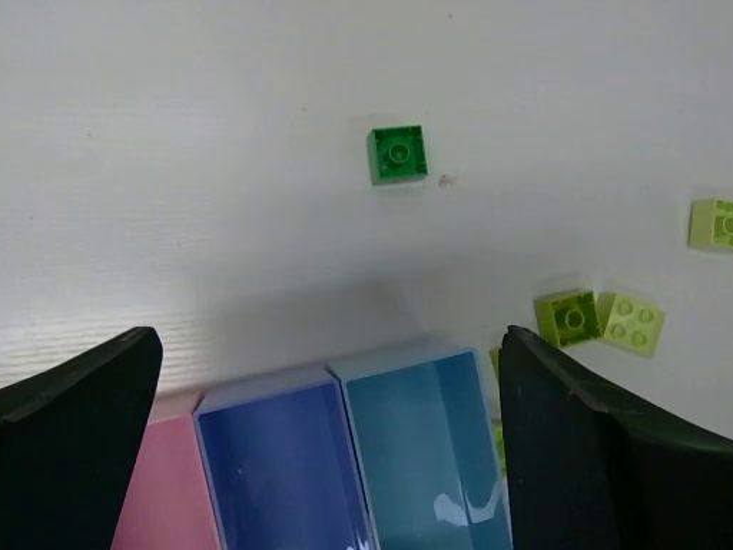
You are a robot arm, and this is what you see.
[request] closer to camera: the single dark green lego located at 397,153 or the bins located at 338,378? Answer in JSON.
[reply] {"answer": "bins"}
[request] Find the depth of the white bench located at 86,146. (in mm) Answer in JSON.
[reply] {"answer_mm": 335}
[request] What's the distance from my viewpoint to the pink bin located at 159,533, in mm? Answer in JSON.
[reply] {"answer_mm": 329}
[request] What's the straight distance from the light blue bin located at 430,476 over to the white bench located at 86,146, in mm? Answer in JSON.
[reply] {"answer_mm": 300}
